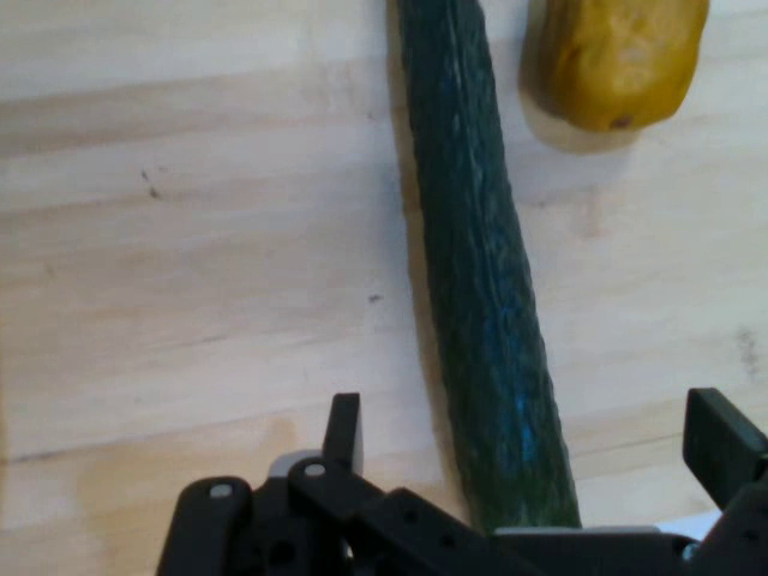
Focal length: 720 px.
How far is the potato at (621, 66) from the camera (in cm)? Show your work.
True size ≈ 5.8 cm
Edges: (541, 66), (696, 66)
Size in pixels = 696 − 541 = 155 px
Distance from the camera = focal length × true size / size in pixels = 720 × 5.8 / 155 = 26.9 cm
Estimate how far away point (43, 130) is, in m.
0.294
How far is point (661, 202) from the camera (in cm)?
31.5
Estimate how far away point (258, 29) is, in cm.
31.5
